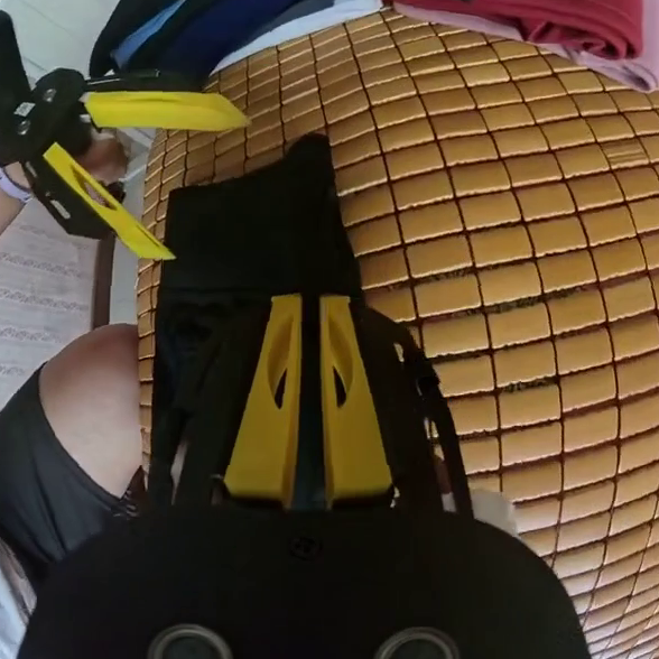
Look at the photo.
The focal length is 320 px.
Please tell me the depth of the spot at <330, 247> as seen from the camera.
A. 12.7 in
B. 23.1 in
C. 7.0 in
C
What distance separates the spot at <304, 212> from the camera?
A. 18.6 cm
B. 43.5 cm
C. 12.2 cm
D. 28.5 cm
A
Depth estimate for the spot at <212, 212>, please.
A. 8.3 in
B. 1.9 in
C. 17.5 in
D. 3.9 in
A
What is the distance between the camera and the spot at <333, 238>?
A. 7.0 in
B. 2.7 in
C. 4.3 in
A
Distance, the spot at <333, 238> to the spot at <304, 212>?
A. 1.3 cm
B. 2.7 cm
B
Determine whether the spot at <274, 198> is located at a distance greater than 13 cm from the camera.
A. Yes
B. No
A
